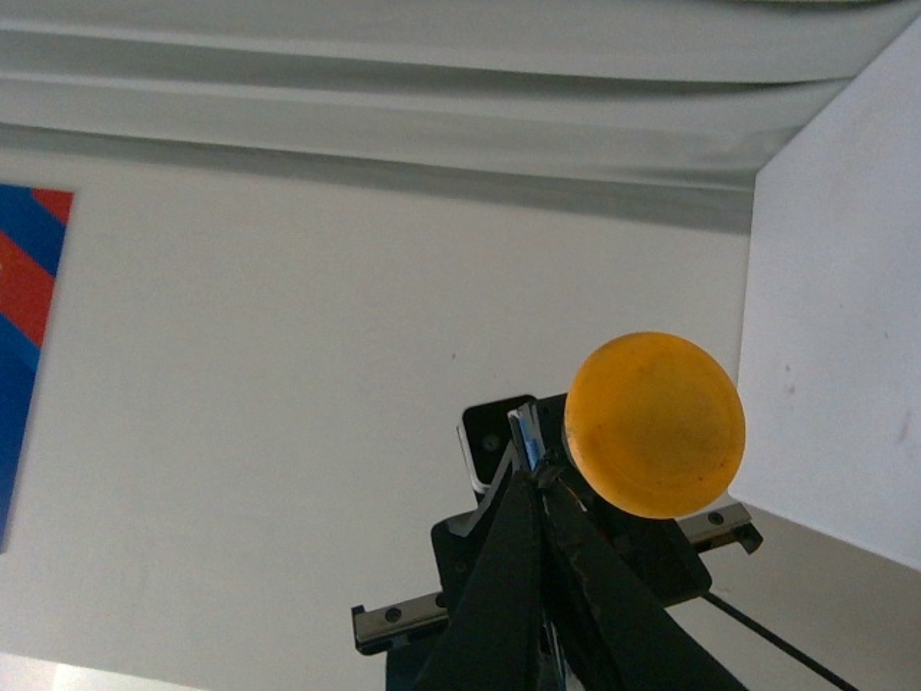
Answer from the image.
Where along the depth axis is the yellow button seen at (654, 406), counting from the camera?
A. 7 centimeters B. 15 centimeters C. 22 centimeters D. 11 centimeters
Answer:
D
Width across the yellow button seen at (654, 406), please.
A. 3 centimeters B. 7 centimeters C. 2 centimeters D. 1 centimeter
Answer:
A
